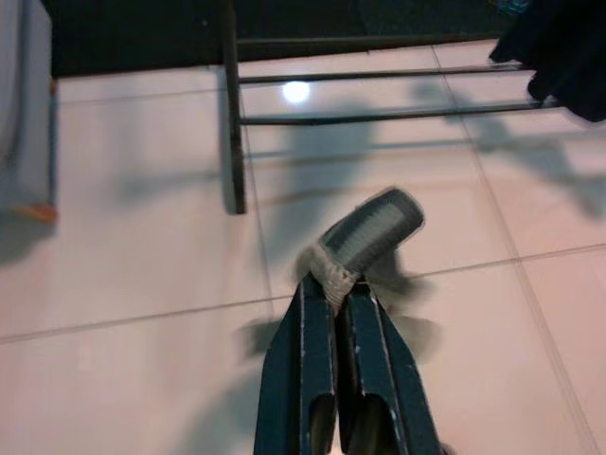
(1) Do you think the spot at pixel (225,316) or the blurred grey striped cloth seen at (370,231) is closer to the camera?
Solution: the blurred grey striped cloth seen at (370,231)
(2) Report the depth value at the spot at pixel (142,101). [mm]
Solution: 859mm
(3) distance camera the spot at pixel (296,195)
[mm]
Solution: 803mm
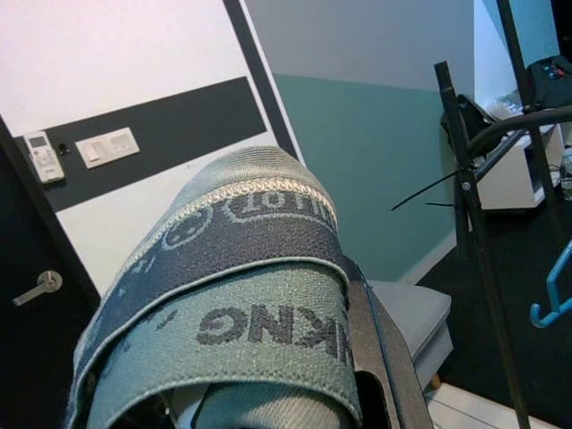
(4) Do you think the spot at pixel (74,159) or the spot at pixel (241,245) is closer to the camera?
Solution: the spot at pixel (241,245)
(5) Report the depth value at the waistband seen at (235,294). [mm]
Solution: 67mm
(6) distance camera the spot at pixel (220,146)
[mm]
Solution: 1136mm
